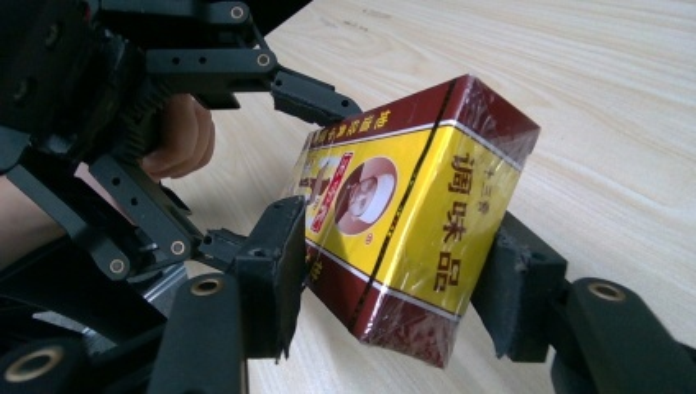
Q: quick check: the spot at pixel (215, 176) or the spot at pixel (281, 281) closer to cam?
A: the spot at pixel (281, 281)
Q: What is the depth value of the spot at pixel (581, 36) (cm)?
A: 24.4 centimeters
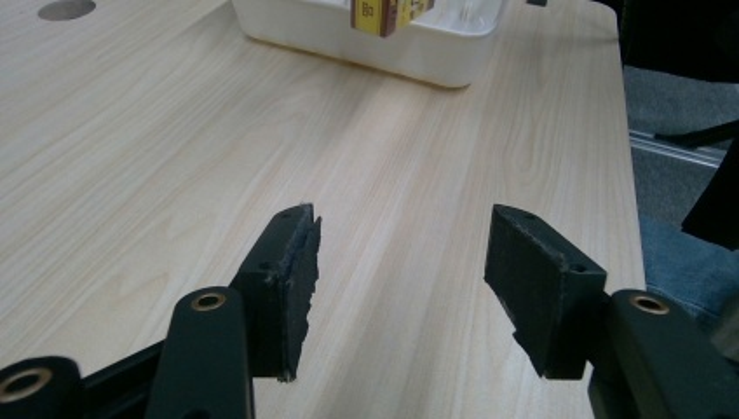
Q: quick check: the spot at pixel (347, 46) or the spot at pixel (328, 384) closer to cam?
A: the spot at pixel (328, 384)
Q: What is the depth value of the spot at pixel (44, 41) (cm)?
A: 32.8 centimeters
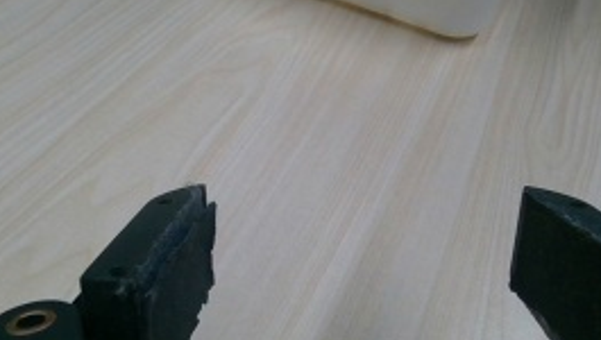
Q: quick check: the spot at pixel (66, 23) or the spot at pixel (343, 148) closer to cam?
A: the spot at pixel (343, 148)
Q: What is the depth value of the spot at pixel (484, 109) (cm)?
A: 26.5 centimeters
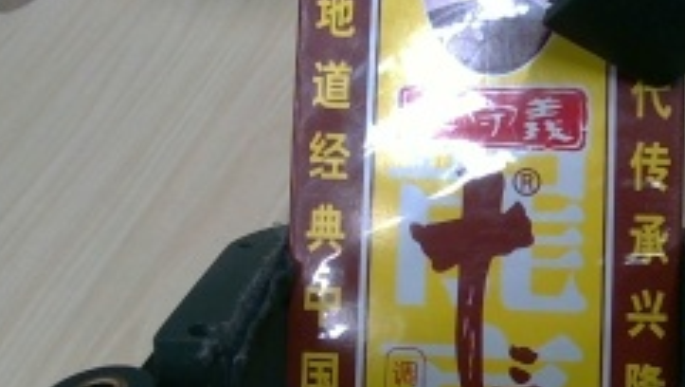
Q: quick check: the spot at pixel (481, 243) or the spot at pixel (83, 98) closer to cam?
A: the spot at pixel (481, 243)
Q: What is the depth value of the spot at pixel (453, 317) (cm)?
A: 8.0 centimeters
